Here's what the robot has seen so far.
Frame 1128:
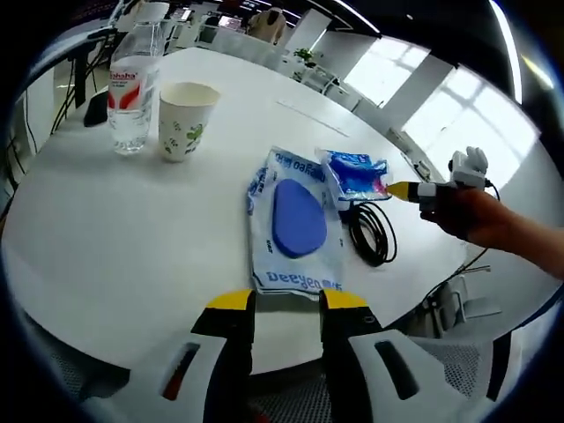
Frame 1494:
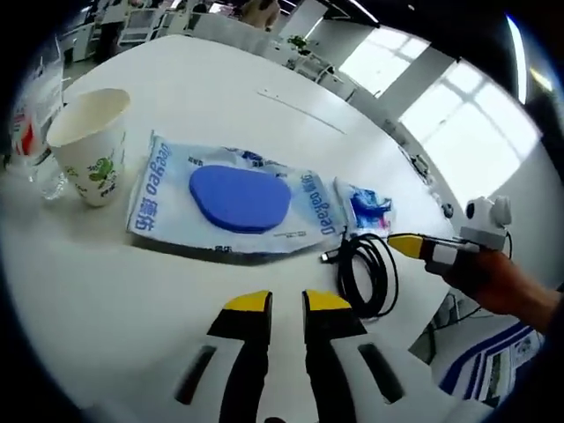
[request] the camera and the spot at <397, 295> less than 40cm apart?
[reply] yes
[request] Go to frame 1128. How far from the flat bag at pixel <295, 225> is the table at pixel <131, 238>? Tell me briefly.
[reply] Close to 17.2cm.
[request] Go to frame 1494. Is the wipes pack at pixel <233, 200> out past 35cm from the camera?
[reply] no
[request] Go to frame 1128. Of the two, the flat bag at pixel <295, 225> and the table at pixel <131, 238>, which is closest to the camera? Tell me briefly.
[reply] The table.
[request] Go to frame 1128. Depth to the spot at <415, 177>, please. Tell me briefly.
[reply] The camera is 104.4cm from the spot at <415, 177>.
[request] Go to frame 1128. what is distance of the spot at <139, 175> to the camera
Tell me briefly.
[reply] About 15.1cm from the camera.
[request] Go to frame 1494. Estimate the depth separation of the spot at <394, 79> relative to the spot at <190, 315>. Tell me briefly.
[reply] 220.2cm behind.
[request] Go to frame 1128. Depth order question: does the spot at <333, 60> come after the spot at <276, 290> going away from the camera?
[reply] yes
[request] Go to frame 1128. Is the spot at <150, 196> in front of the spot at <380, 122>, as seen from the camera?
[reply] yes
